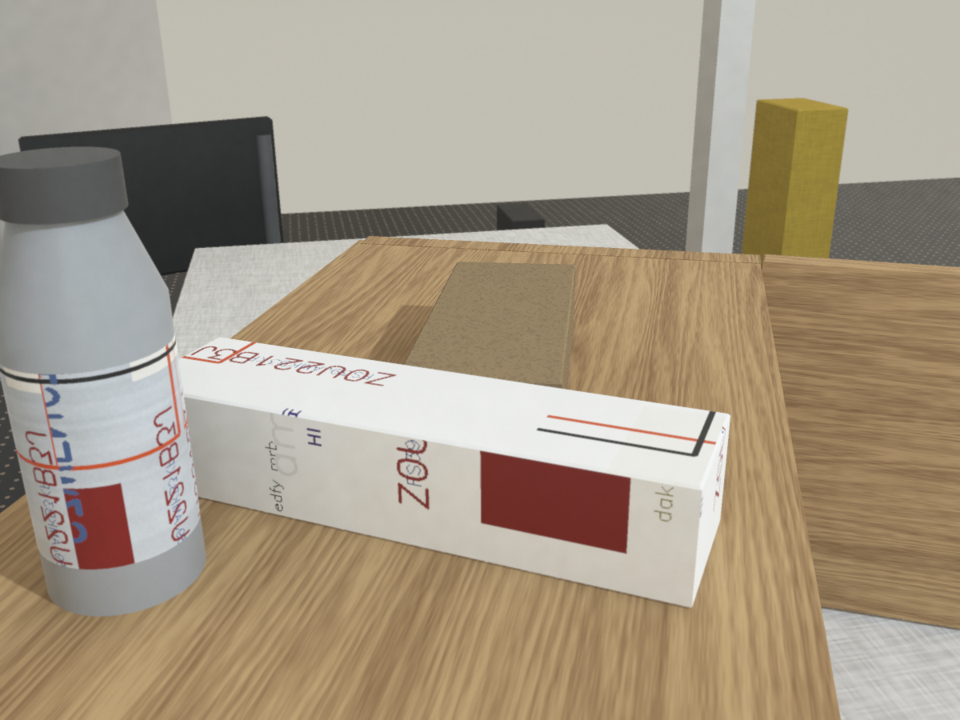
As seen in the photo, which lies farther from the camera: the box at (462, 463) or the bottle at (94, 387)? The box.
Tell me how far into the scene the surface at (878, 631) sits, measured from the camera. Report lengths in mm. 615 millimetres.
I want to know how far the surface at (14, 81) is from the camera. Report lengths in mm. 4091 millimetres.
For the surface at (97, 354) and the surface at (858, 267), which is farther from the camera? The surface at (858, 267).
